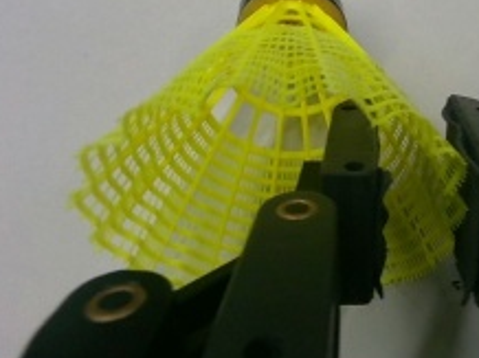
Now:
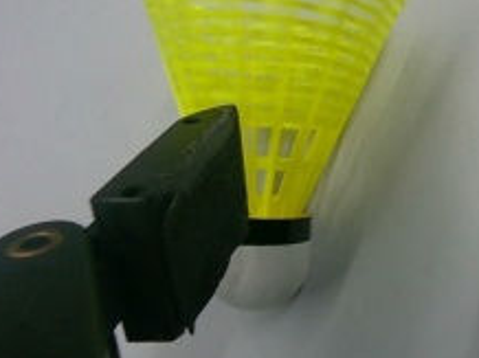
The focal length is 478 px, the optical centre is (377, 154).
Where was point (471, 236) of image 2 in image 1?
hidden
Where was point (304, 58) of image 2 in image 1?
moved
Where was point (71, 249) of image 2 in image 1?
on the gripper
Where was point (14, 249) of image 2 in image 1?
on the gripper
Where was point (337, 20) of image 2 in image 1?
moved
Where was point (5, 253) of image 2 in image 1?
on the gripper
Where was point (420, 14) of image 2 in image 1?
out of view
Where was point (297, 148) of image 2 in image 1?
moved
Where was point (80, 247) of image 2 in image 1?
on the gripper
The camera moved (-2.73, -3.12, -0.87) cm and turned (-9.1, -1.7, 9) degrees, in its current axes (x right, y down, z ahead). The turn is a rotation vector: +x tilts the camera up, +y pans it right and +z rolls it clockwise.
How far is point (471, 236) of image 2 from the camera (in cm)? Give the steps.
In image 1: hidden, so can't triangulate
Depth by eye ≈ 12.3 cm
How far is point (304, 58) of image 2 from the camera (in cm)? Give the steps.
In image 1: it moved, so can't triangulate
Depth by eye ≈ 11.7 cm
